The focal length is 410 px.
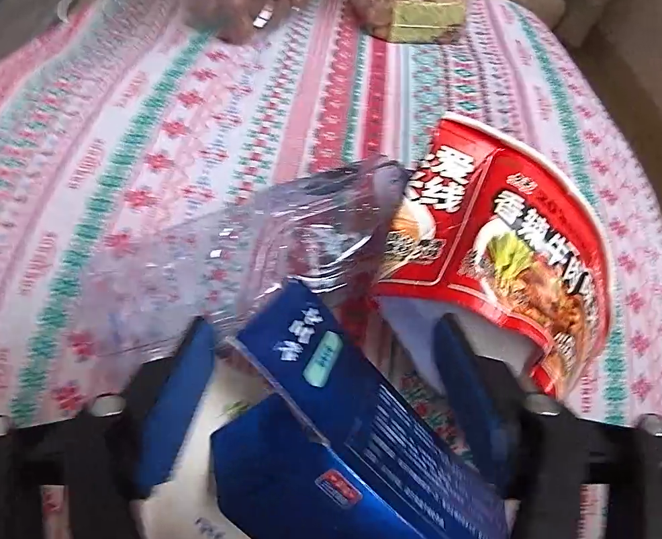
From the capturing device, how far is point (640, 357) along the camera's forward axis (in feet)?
0.66

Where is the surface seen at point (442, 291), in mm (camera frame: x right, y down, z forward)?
(35, 7, 126)

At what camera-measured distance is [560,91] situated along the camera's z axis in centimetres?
29.6

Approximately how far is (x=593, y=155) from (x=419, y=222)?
8.86 inches

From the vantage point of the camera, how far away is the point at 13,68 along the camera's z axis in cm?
26.1

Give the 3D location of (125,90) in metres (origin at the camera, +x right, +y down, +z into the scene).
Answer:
(-0.150, -0.126, 0.252)

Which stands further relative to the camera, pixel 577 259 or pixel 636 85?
pixel 636 85

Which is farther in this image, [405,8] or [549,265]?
[405,8]

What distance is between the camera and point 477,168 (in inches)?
6.17

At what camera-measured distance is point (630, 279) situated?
0.22m

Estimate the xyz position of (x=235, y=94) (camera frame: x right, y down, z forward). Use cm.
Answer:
(-6.5, -11.8, 25.8)

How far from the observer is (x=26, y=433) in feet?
0.22

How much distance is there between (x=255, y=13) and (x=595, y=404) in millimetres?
355

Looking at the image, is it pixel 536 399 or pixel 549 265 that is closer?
pixel 536 399

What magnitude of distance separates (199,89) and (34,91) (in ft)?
0.49

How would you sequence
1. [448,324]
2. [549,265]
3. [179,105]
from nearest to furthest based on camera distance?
[448,324], [549,265], [179,105]

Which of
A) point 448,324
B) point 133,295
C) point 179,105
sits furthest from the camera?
point 179,105

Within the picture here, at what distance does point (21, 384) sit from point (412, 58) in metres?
0.34

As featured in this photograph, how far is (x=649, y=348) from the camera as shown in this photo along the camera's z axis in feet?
0.67

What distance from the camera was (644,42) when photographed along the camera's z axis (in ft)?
2.01

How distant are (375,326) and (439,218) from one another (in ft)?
0.23

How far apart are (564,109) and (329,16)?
8.62 inches

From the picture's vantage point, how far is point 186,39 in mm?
289
